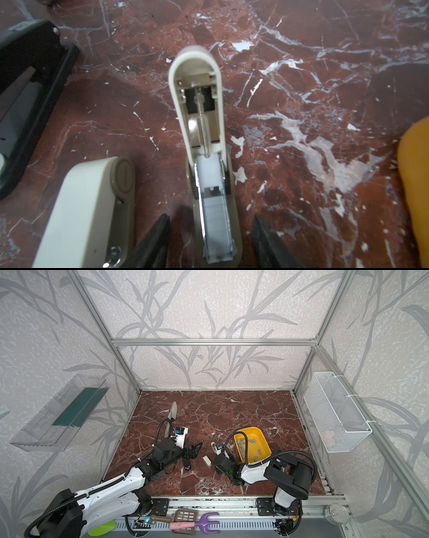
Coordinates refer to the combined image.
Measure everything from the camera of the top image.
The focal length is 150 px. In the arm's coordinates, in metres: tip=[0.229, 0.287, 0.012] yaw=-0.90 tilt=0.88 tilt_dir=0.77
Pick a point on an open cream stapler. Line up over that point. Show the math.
Open cream stapler: at (194, 55)
Where the gripper would land: (207, 221)
Error right in the picture: about 0.003 m
Error up in the picture: about 0.058 m
Picture right, in the arm's axes = (cos(yaw), sin(yaw)) = (cos(-0.90), sin(-0.90)) = (0.622, -0.783)
Picture up, in the arm's axes = (-sin(yaw), cos(yaw)) = (0.783, 0.622)
Move = error right * picture right + error up * picture up = 0.003 * (0.622, -0.783) + 0.058 * (0.783, 0.622) = (0.047, 0.034) m
New position = tip + move = (0.229, 0.287) + (0.047, 0.034) = (0.276, 0.321) m
Distance to move = sqrt(0.047^2 + 0.034^2) = 0.058 m
Lined up before the move (within 0.02 m)? 0.058 >= 0.02, so no
